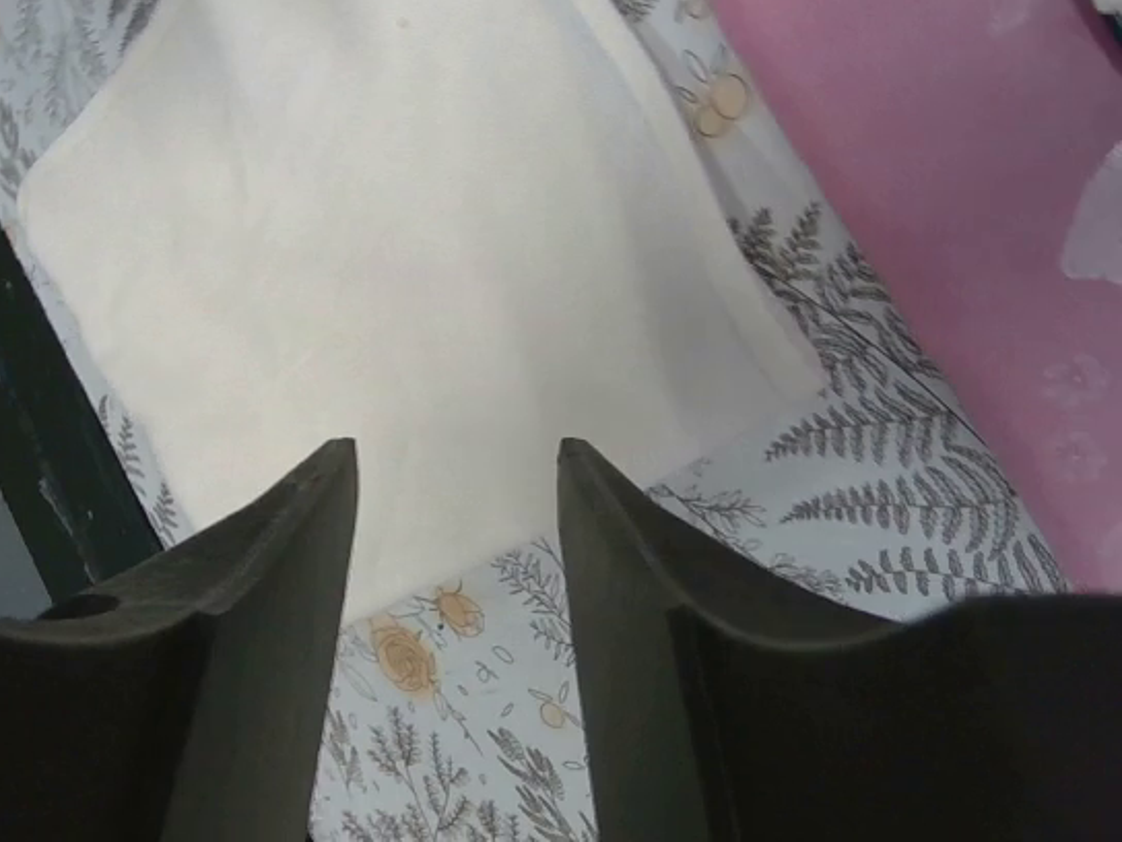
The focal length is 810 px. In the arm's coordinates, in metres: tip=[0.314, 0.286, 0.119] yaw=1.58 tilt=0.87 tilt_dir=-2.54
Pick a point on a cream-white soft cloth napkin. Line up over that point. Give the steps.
Cream-white soft cloth napkin: at (382, 197)
Where the gripper would land: (653, 369)
Error right in the image ≈ -0.096 m
Error up in the image ≈ 0.049 m
Image right, in the arm's axes = (cos(yaw), sin(yaw)) = (cos(1.58), sin(1.58)) = (-0.009, 1.000)
Image up, in the arm's axes = (-sin(yaw), cos(yaw)) = (-1.000, -0.009)
Move = error right · image right + error up · image up = -0.096 · (-0.009, 1.000) + 0.049 · (-1.000, -0.009) = (-0.048, -0.096) m
Target = tip + move = (0.314, 0.286) + (-0.048, -0.096) = (0.266, 0.190) m
Distance to move = √((-0.048)² + (-0.096)²) = 0.107 m
Lined up already (within 0.02 m)? 0.107 ≥ 0.02, so no
